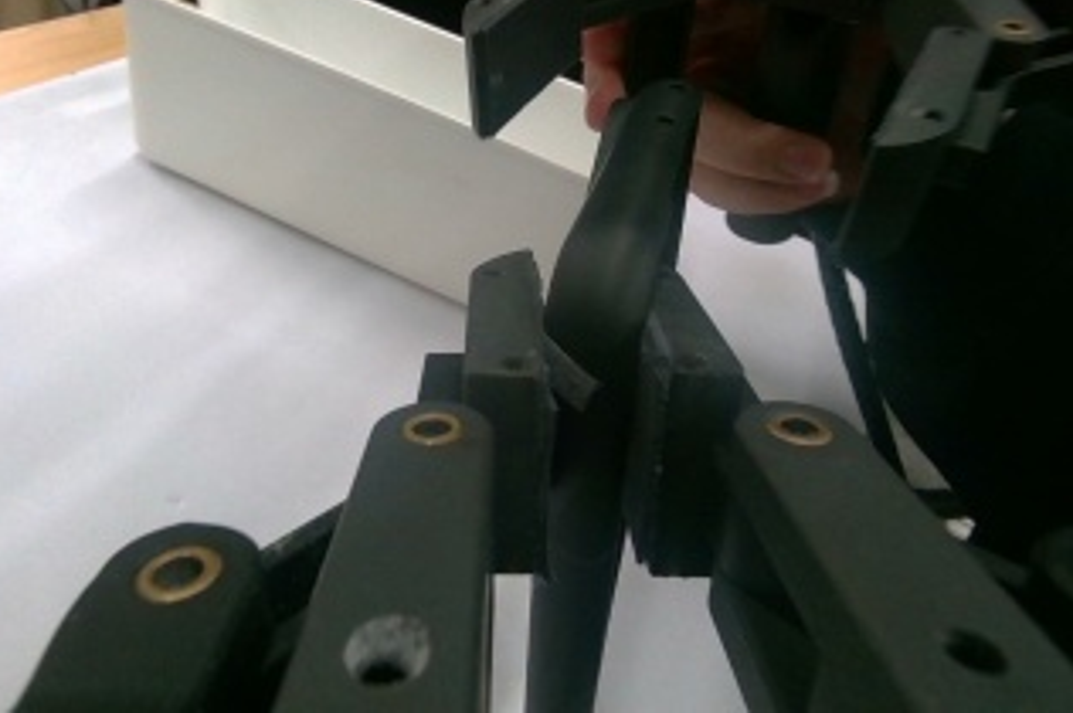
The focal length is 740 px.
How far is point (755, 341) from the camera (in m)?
0.412
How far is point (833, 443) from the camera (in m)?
0.071
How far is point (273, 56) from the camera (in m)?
0.320
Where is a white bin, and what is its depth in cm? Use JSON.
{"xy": [300, 89], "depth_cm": 32.5}
